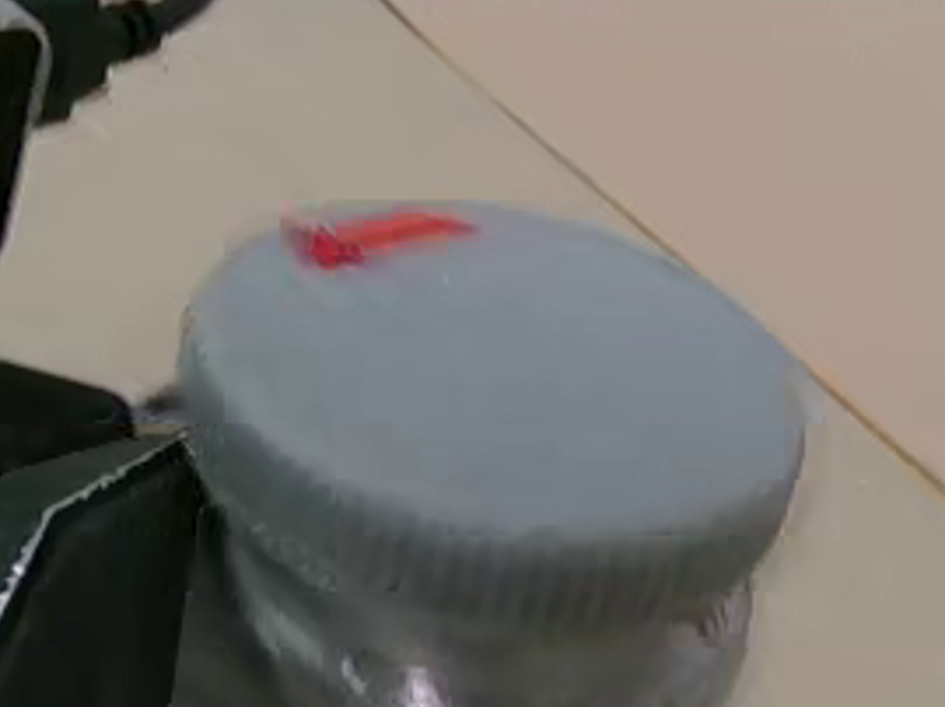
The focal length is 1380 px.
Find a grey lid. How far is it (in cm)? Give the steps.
Location: (509, 421)
Opposite edges: (185, 344), (791, 487)
Span in the image = √((791 − 185)² + (487 − 344)²) = 623 px
Actual span ≈ 4.3 cm
Depth = focal length × actual span ÷ span in the image = 1380 × 4.3 ÷ 623 = 9.5 cm
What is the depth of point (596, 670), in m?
0.089
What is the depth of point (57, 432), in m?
0.161
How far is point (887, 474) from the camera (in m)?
0.394
